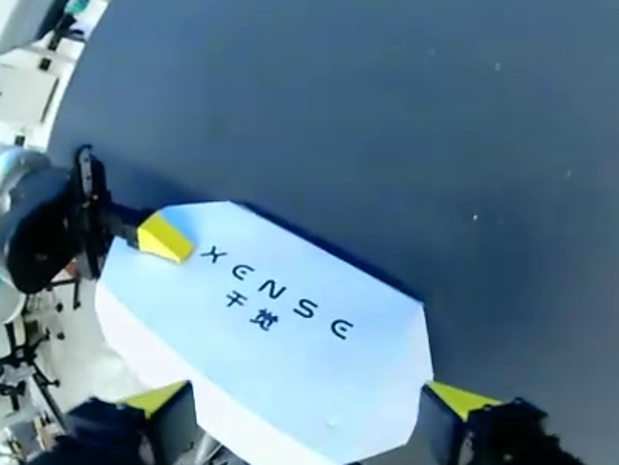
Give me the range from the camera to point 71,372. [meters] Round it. Roughly 1.77 m.
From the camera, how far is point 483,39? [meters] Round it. Roughly 0.24 m.
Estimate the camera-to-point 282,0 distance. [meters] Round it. Roughly 0.32 m.
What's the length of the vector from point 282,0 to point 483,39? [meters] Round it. Roughly 0.23 m.
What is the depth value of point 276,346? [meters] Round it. Roughly 0.19 m.
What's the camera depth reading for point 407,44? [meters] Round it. Roughly 0.27 m.
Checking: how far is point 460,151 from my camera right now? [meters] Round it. Roughly 0.26 m.
